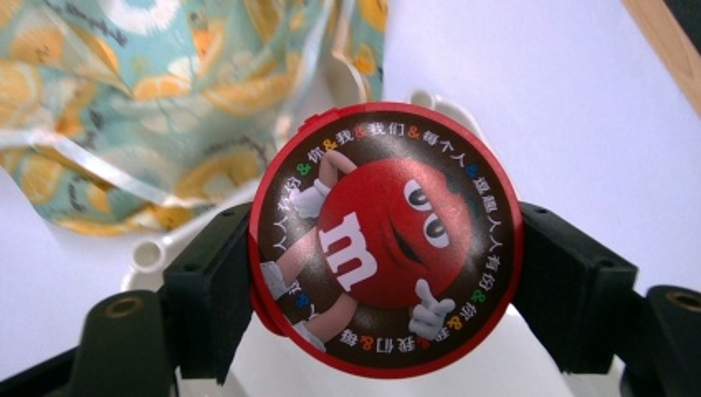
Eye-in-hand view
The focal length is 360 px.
Compute the depth of the spot at pixel (x=534, y=308) in camera coordinates. Measure in inches.

3.3

How far is the round red candy tub located at (x=384, y=252) from where the picture was taken, in inches?

3.3

Need depth of the spot at pixel (x=604, y=333) from the camera. Measure in inches.

2.7

Distance between the round red candy tub located at (x=384, y=252) and the spot at pixel (x=124, y=268) please
Measure in inches.

7.4

